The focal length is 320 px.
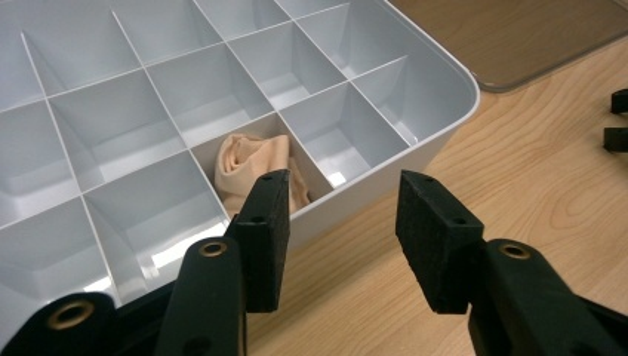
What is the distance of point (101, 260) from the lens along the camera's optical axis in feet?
0.681

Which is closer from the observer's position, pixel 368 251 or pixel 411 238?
pixel 411 238

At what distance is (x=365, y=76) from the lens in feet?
0.797

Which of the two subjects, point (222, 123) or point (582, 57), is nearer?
point (222, 123)

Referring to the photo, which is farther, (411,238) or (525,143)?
(525,143)

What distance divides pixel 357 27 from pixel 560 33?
28.2 cm

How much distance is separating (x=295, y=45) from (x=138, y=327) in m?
0.261

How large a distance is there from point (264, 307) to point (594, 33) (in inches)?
20.61

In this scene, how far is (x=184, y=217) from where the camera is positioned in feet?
0.750

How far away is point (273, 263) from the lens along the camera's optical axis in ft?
0.254

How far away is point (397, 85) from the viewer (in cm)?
27.6

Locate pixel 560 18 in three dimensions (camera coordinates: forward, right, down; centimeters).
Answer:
(40.6, 31.4, -20.4)

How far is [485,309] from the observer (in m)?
0.069

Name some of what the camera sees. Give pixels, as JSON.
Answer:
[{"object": "rolled beige cloth", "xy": [255, 172]}]

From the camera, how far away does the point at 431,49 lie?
236 millimetres

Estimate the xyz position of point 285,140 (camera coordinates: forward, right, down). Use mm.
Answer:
(209, -19, -25)

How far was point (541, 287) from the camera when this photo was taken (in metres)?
0.058

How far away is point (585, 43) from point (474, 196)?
0.948ft
